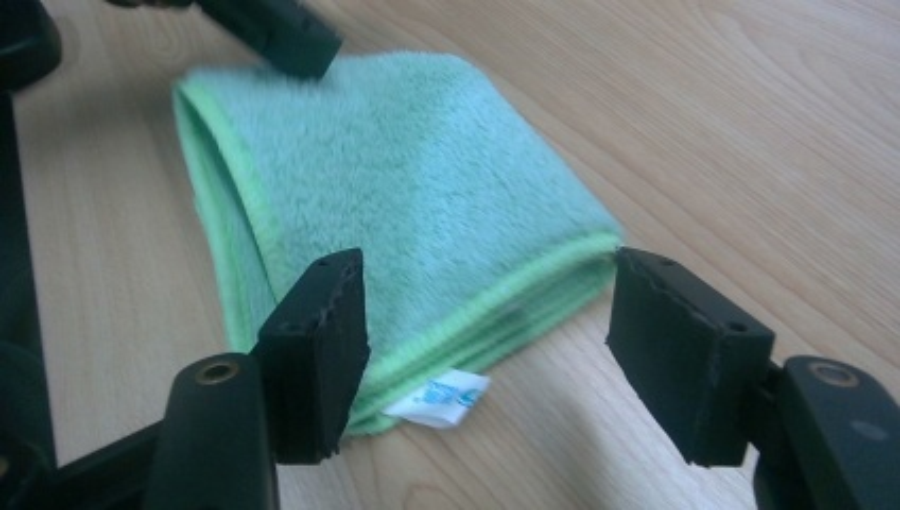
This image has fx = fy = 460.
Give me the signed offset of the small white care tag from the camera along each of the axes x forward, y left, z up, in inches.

4.8, 0.1, -1.6

